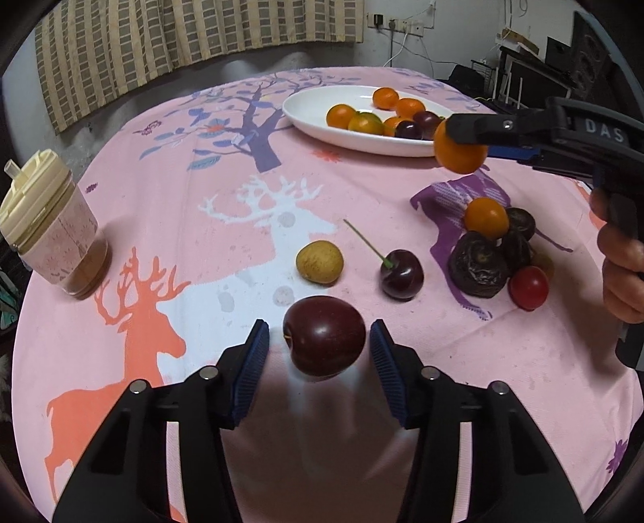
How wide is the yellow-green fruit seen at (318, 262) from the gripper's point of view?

2.7 cm

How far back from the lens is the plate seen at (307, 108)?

30.6 cm

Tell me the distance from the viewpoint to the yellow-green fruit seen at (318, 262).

13.9 cm

